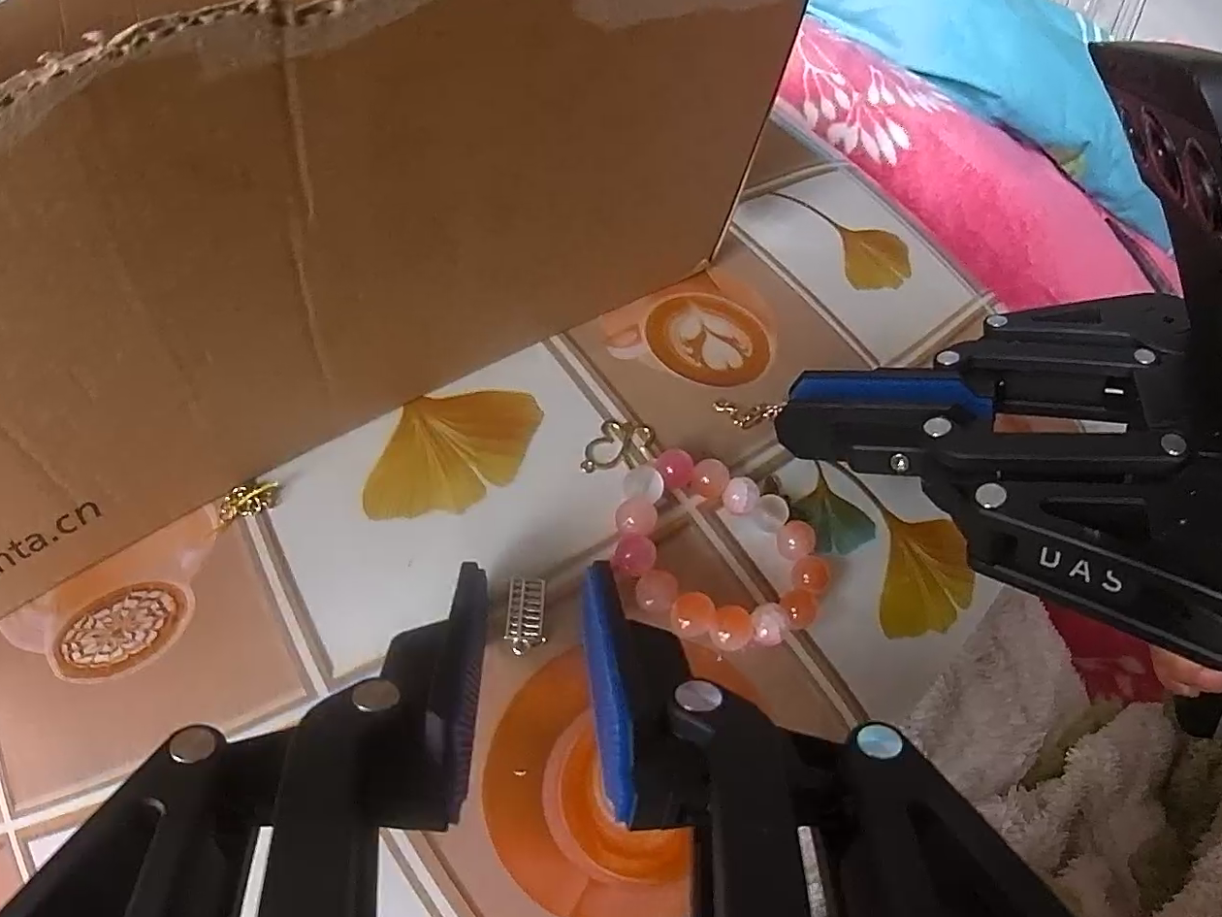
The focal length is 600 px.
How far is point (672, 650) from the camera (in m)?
0.090
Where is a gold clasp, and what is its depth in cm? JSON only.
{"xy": [614, 446], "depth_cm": 15.3}
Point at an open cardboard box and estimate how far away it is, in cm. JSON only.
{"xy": [252, 255], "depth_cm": 9.1}
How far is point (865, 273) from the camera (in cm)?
20.6
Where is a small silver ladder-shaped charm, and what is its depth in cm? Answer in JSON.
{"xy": [525, 614], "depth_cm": 12.7}
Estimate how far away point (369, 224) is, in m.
0.103
